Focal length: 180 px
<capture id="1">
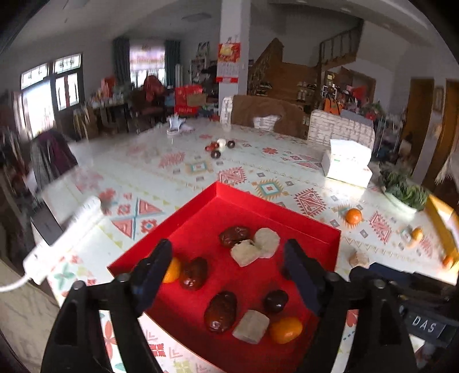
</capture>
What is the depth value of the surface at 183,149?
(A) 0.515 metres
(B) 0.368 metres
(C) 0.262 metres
A
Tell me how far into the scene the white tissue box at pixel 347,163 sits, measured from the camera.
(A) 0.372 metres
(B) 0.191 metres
A
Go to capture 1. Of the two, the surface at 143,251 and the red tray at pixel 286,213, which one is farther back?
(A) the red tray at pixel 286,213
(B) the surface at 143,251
A
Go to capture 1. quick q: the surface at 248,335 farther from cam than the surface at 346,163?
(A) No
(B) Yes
A
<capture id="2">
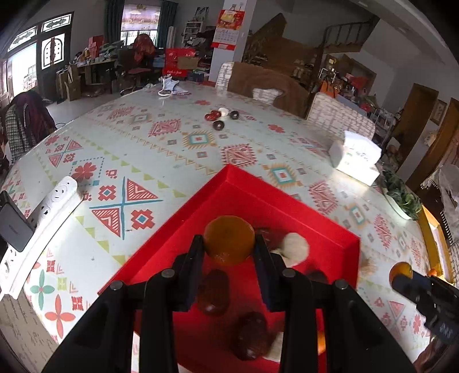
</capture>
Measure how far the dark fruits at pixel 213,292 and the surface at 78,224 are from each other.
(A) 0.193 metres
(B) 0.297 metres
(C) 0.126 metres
A
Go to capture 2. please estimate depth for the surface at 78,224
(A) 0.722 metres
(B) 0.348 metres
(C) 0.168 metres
C
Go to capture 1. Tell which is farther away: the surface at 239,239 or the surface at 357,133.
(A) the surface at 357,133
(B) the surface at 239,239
A
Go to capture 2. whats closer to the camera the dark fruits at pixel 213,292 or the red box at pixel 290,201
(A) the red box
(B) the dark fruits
B
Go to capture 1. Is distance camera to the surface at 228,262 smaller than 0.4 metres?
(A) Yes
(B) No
A
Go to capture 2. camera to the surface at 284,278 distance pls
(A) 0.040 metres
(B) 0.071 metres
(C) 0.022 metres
B
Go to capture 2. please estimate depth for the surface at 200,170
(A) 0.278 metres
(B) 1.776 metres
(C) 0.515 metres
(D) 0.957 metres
A
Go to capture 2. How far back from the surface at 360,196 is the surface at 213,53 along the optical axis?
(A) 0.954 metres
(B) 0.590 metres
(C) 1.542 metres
C
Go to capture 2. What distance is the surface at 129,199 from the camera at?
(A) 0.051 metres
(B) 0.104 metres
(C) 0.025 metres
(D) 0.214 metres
D
